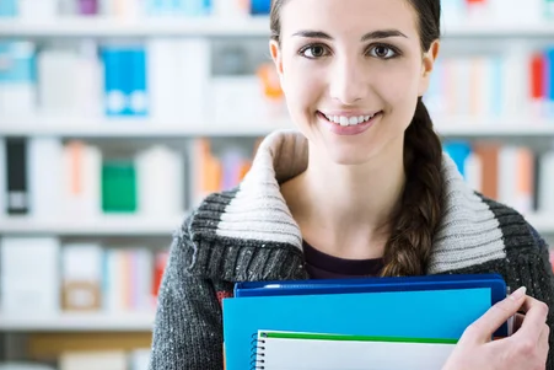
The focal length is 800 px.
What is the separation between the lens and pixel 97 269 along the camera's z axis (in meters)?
3.35

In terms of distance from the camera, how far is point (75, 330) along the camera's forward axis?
3.56 meters

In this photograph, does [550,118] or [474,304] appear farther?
[550,118]

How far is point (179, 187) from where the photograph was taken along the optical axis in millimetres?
3372

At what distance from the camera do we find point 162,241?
3.73 metres

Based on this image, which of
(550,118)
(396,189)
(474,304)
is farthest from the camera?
(550,118)

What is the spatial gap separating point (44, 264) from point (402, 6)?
255 cm

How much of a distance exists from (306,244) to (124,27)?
2.22m

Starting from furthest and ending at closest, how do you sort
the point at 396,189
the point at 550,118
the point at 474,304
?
the point at 550,118 → the point at 396,189 → the point at 474,304

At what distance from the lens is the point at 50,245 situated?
131 inches

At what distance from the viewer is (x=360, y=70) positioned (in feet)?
3.57

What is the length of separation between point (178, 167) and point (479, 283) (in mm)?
2464

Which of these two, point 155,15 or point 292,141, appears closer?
point 292,141

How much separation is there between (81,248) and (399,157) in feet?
7.63

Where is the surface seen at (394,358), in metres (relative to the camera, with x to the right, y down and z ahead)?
(0.14, 0.21, 0.96)

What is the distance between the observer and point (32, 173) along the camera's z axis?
334 centimetres

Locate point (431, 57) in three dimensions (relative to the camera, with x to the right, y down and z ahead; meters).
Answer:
(0.24, -0.20, 1.23)

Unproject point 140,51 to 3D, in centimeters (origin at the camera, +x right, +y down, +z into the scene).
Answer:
(-55, -54, 325)

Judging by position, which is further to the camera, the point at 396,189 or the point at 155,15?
the point at 155,15

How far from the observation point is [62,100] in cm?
332

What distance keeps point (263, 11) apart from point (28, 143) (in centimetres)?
111

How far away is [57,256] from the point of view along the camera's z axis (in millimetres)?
3330

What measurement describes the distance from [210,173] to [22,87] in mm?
836
